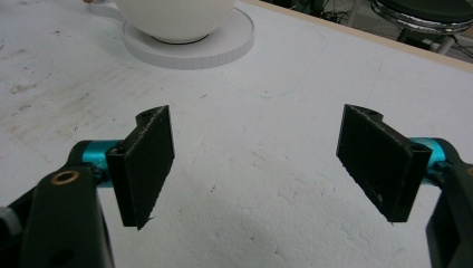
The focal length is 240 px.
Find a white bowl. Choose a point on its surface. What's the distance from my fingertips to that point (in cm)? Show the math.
Where the fingertips would meet: at (255, 147), depth: about 11.2 cm
White bowl: at (177, 20), depth: about 23.7 cm
Forward = object depth - fingertip depth = 23.7 - 11.2 = 12.5 cm
Right of the fingertips: about -6.6 cm
Down from the fingertips: about -11.7 cm
Straight-line distance = sqrt(forward^2 + right^2 + down^2) = sqrt(12.5^2 + (-6.6)^2 + (-11.7)^2) = 18.3 cm
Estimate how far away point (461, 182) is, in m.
0.065
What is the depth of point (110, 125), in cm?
20.5
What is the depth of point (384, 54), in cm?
30.7
